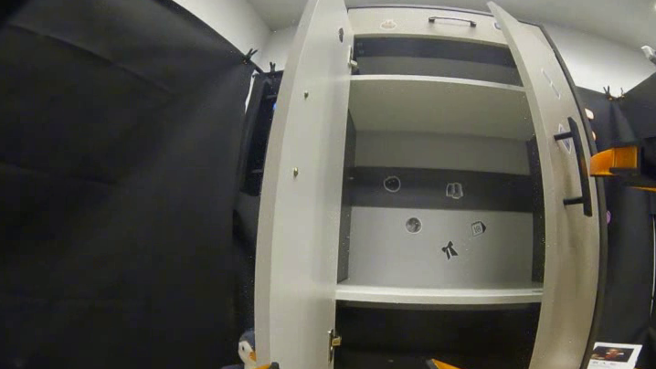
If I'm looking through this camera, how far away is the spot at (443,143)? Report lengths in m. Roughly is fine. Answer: Approximately 0.72 meters.
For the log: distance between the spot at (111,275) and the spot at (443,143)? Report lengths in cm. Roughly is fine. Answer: That's roughly 98 centimeters.
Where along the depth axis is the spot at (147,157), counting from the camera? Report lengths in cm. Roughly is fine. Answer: Approximately 82 centimeters.
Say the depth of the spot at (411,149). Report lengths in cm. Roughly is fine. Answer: 74 centimeters from the camera.
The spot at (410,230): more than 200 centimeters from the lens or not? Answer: No.
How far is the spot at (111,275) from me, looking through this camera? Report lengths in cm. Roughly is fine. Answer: Roughly 61 centimeters.
